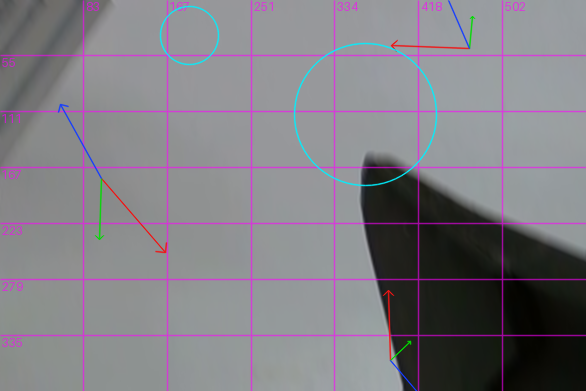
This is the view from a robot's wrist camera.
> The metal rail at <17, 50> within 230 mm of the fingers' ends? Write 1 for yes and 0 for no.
0
